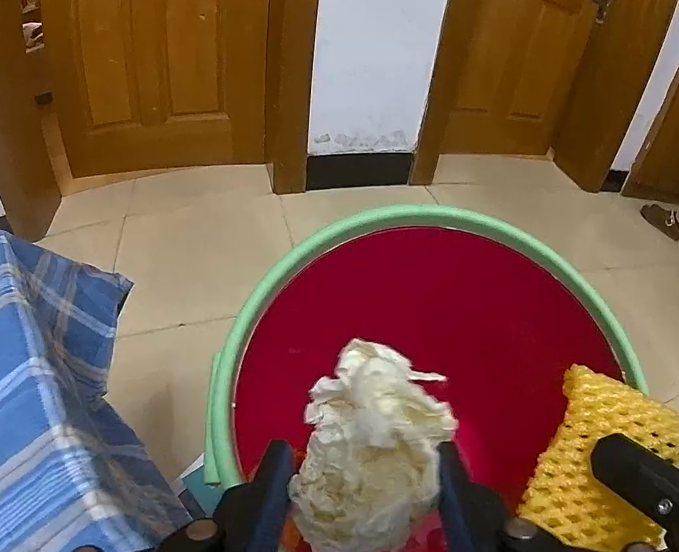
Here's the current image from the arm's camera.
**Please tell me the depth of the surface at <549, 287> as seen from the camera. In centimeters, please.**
About 25.1 centimeters

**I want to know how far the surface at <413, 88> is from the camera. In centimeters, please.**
About 115.1 centimeters

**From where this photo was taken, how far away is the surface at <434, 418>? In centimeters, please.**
About 10.3 centimeters

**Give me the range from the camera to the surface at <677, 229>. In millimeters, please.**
About 1436 millimeters

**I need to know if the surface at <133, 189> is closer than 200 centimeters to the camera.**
Yep

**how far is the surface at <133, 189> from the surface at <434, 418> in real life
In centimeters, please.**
About 144.8 centimeters

